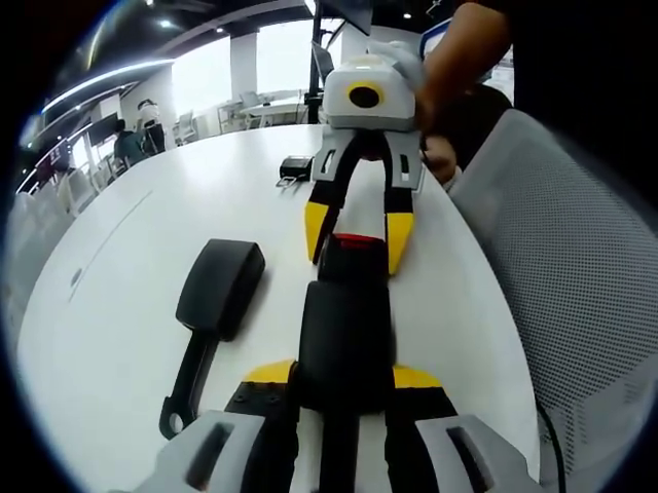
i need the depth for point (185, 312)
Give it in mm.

118 millimetres

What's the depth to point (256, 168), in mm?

331 millimetres

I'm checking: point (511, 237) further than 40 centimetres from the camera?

No

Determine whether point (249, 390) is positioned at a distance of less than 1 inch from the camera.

No

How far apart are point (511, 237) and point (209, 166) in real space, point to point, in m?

0.522 metres

